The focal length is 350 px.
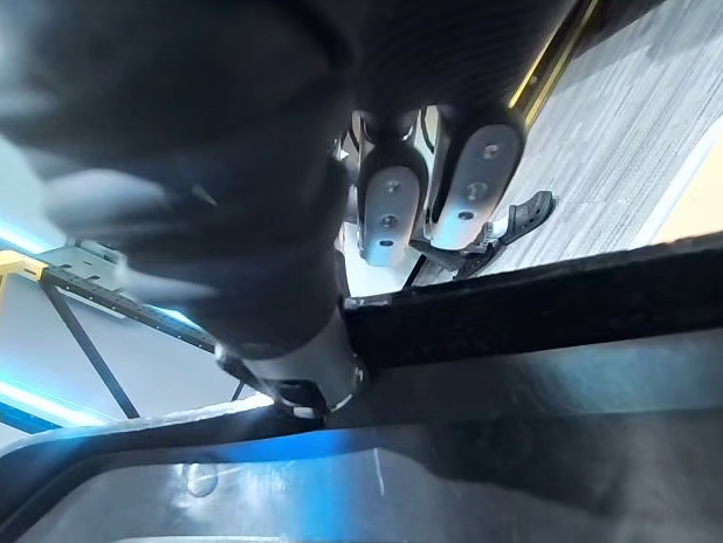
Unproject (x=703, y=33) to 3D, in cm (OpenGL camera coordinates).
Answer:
(96.7, 67.4, -100.5)

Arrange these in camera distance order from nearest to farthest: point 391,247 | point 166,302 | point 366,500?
point 166,302
point 366,500
point 391,247

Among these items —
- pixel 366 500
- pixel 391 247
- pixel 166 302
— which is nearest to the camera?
pixel 166 302

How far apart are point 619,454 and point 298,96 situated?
10.4cm

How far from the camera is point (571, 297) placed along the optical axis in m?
0.10

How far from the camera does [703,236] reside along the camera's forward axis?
90 mm

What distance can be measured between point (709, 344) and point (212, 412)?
0.14 m

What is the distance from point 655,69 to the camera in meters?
1.14

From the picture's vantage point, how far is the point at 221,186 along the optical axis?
0.05 meters

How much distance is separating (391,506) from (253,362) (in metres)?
0.05

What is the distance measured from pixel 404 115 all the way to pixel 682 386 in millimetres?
94

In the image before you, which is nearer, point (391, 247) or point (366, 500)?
point (366, 500)

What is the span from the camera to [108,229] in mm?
59

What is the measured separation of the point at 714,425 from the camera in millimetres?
81

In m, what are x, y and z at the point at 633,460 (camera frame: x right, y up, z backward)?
(0.065, -0.045, -0.083)

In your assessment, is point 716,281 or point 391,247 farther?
point 391,247

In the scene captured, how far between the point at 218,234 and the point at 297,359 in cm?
4.1

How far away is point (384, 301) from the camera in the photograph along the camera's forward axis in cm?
10.3

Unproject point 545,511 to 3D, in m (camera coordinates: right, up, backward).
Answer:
(0.044, -0.057, -0.083)

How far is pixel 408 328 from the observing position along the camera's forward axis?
4.06 inches

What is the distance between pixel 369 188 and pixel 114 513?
13.2cm

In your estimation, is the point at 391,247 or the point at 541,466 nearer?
the point at 541,466

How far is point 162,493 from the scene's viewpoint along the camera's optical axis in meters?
0.11
